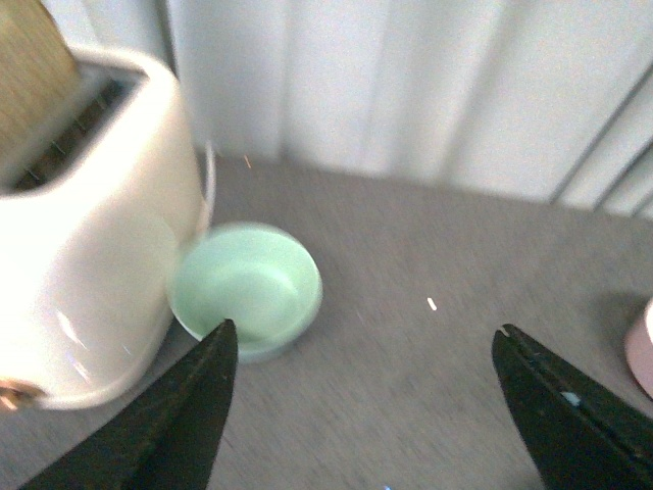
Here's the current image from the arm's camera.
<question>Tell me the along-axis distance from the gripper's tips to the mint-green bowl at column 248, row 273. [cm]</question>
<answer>24.2cm</answer>
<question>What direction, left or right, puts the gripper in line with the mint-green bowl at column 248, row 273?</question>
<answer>left</answer>
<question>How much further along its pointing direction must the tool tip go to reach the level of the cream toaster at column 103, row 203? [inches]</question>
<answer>4.7in</answer>
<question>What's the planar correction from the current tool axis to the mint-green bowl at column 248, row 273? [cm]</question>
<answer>left 8.1cm; down 13.9cm</answer>
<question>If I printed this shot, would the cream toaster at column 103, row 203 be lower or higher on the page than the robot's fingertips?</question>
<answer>higher</answer>
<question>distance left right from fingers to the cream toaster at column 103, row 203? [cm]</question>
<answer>left 12.6cm</answer>
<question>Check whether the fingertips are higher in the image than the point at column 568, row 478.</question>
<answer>yes</answer>
